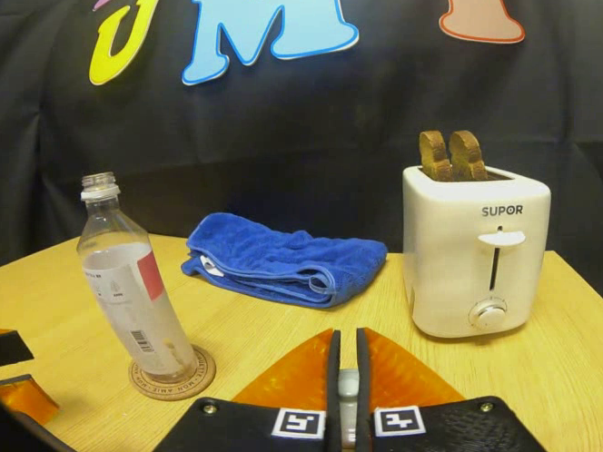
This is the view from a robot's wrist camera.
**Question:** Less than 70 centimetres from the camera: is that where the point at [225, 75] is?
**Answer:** yes

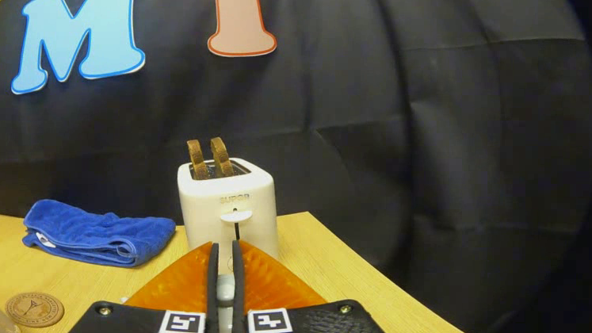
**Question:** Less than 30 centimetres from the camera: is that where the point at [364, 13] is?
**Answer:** no

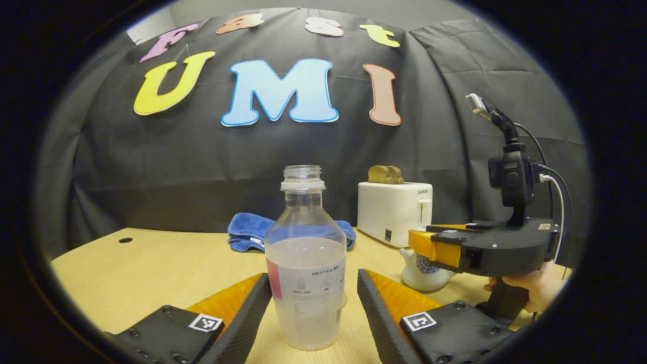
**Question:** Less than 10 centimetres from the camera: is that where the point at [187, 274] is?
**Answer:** no

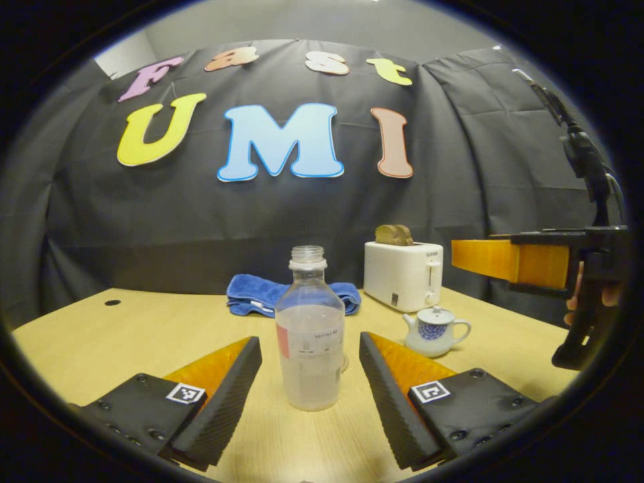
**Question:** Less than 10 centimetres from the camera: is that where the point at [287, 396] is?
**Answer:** no

